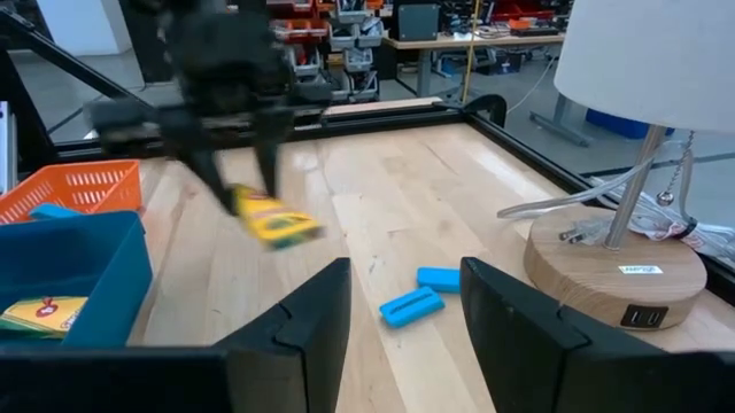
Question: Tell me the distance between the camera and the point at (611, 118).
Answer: Maybe 2.916 m.

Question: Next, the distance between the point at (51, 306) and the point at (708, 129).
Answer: About 0.488 m.

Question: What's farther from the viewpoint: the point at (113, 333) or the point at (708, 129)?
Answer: Looks like the point at (113, 333).

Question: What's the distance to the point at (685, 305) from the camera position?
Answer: Looks like 0.286 m.

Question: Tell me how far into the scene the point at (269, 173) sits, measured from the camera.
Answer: The depth is 0.317 m.

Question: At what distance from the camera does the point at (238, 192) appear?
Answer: The depth is 0.290 m.

